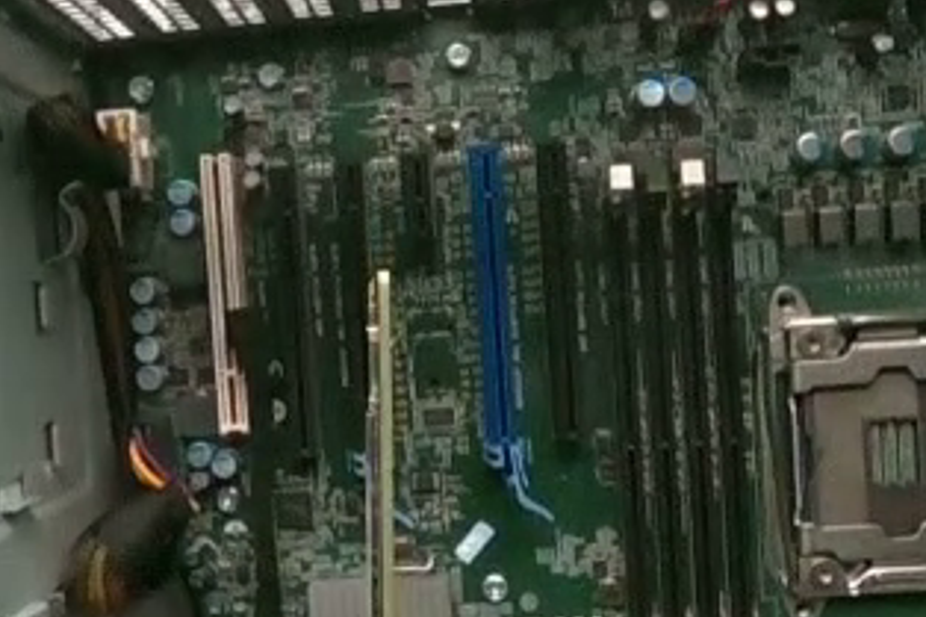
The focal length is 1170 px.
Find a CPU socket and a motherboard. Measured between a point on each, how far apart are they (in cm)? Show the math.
CPU socket: at (903, 470), depth ≈ 34.6 cm
Motherboard: at (800, 281), depth ≈ 34.9 cm
Gap across the image ≈ 6.4 cm
Depth gap = 34.9 − 34.6 = 0.3 cm
Total distance = √(gap across the image² + depth gap²) = √(6.4² + 0.3²) = 6.4 cm
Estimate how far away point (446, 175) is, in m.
0.36
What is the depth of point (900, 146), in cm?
33.7
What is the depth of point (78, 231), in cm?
32.8
